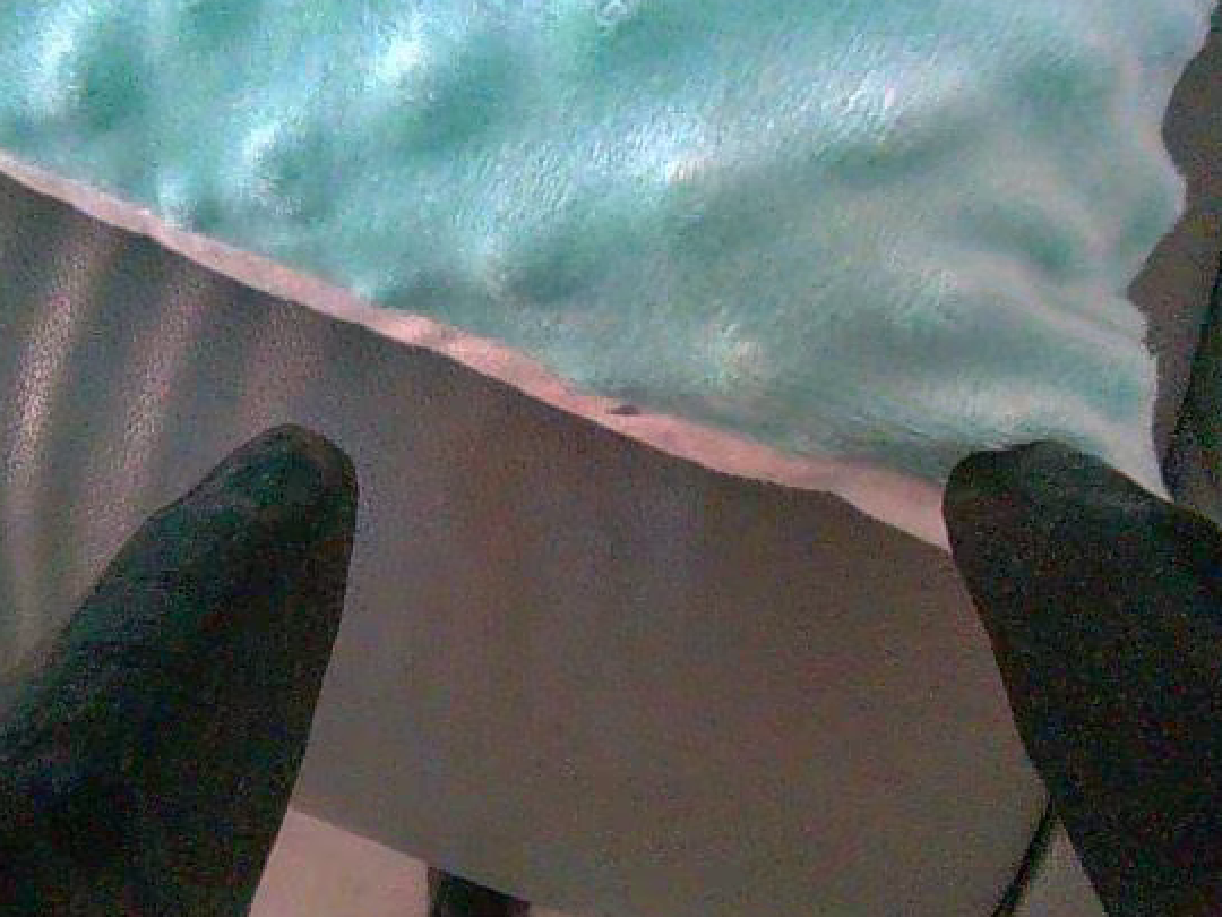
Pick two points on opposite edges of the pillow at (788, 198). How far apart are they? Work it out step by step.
Physical span ~ 14.1 cm
Opposite edges: (75, 198), (1182, 198)
Apparent span = 1182 - 75 = 1107 px
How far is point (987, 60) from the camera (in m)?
0.081
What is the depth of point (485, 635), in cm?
16.1
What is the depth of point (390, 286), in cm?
10.2
